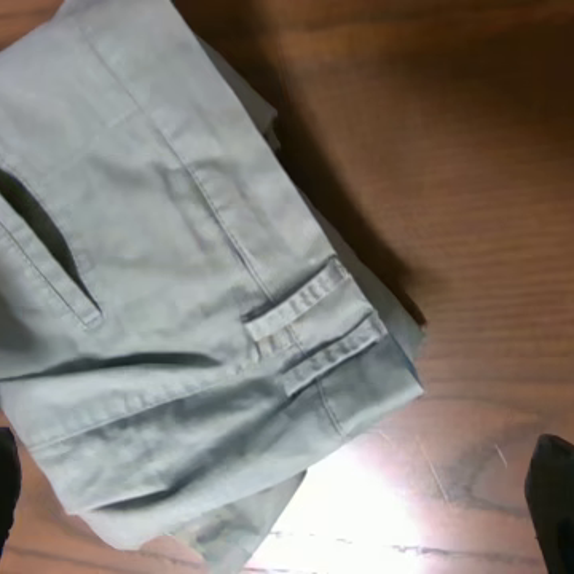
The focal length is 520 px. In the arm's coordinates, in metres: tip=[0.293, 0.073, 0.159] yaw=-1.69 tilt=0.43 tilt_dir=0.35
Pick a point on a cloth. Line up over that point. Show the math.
Cloth: pixel (190, 356)
Spot straight below the gripper: (335, 353)
Offset right in the picture: about -0.064 m
Offset up in the picture: about -0.004 m
Picture right, in the arm's axes = (cos(yaw), sin(yaw)) = (cos(-1.69), sin(-1.69)) = (-0.119, -0.993)
Picture up, in the arm's axes = (-sin(yaw), cos(yaw)) = (0.993, -0.119)
Move = offset right * picture right + offset up * picture up = -0.064 * (-0.119, -0.993) + (-0.004) * (0.993, -0.119) = (0.004, 0.064) m
New position = tip + move = (0.293, 0.073) + (0.004, 0.064) = (0.297, 0.137) m
Distance to move = sqrt(0.004^2 + 0.064^2) = 0.064 m
Lined up before moving (within 0.02 m)? 0.064 >= 0.02, so no
